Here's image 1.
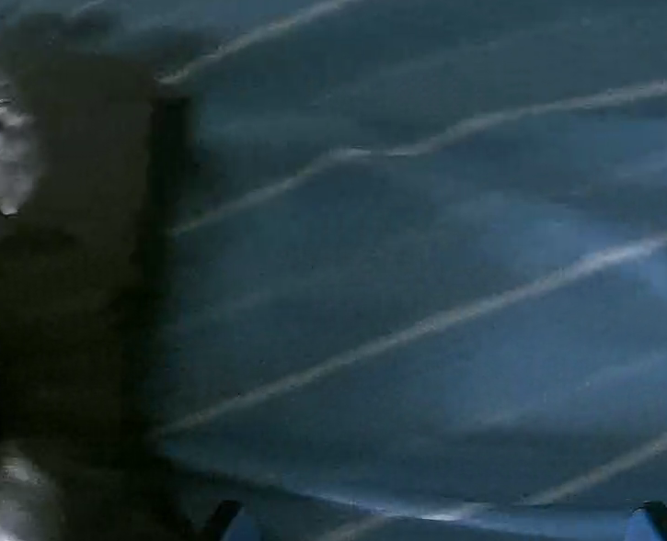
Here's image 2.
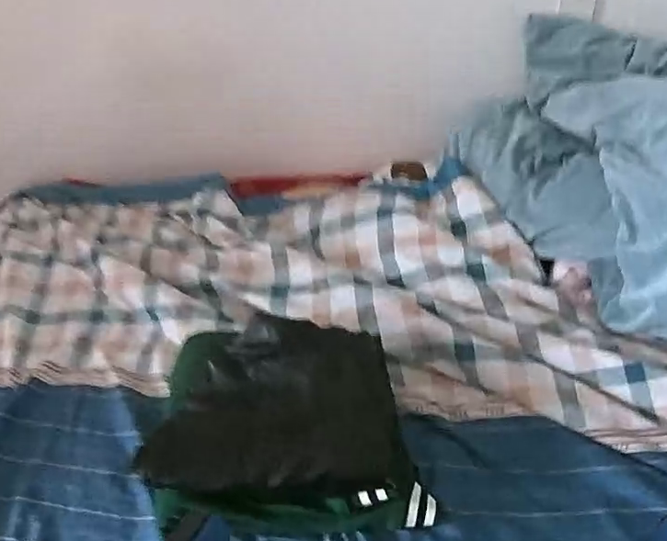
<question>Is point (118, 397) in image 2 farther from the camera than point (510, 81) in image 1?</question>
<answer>Yes.</answer>
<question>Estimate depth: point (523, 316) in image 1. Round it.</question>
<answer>Around 17 cm.</answer>
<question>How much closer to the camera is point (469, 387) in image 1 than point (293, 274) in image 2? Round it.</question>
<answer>82 cm.</answer>
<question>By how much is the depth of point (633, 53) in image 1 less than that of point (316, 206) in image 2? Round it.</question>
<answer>94 cm.</answer>
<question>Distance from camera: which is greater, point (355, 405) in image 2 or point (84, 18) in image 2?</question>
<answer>Point (84, 18) in image 2.</answer>
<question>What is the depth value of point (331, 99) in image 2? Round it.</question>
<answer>Around 114 cm.</answer>
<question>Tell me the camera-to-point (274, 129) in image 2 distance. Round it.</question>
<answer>Around 118 cm.</answer>
